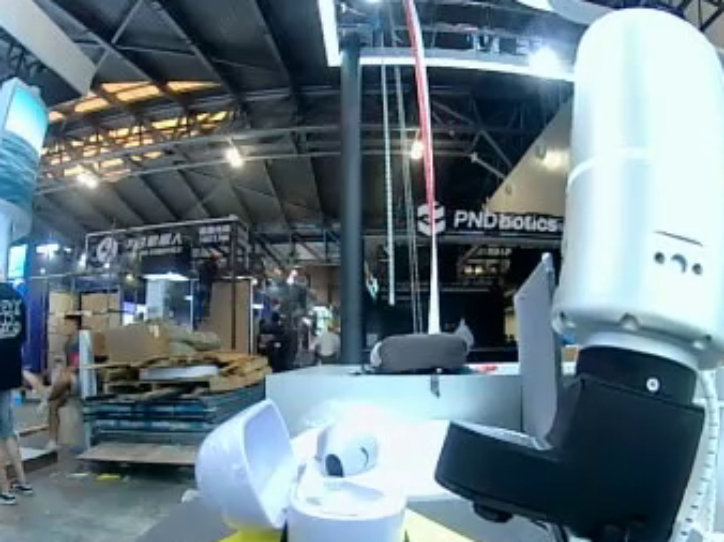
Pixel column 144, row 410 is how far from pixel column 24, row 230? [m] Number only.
1.84

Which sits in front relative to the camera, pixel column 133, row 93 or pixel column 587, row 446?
pixel column 587, row 446

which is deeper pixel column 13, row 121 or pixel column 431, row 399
pixel column 13, row 121

